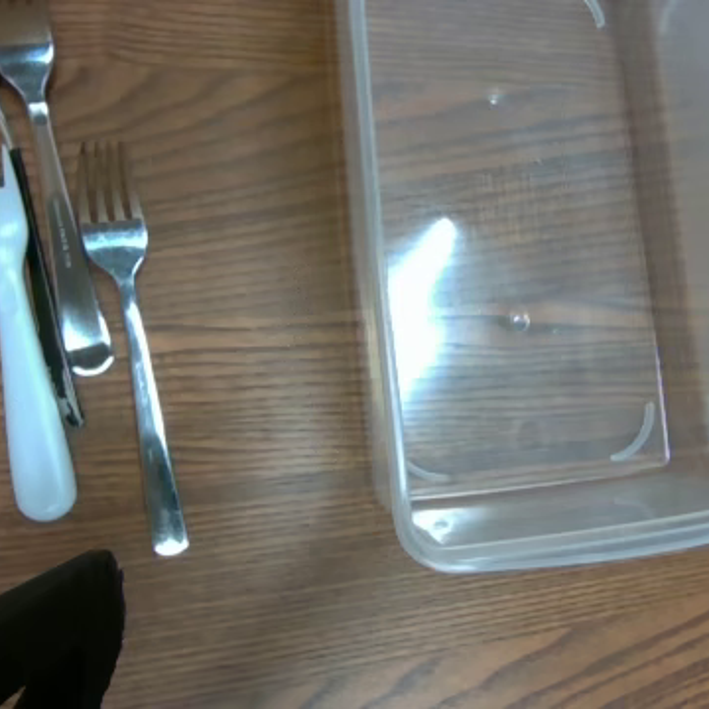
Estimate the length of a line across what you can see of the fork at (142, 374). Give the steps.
Physical size ≈ 18.2 cm
Edges: (97, 145), (178, 553)
Apparent size = √((178 - 97)² + (553 - 145)²) = 416 px
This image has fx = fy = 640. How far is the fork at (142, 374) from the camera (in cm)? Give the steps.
Distance from the camera = focal length · physical size / apparent size = 640 · 18.2 / 416 = 28.0 cm
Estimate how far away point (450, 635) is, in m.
0.298
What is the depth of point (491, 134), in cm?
33.7
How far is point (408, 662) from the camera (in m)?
0.291
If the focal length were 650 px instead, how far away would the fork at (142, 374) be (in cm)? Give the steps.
Distance from the camera = focal length · physical size / apparent size = 650 · 18.2 / 416 = 28.4 cm
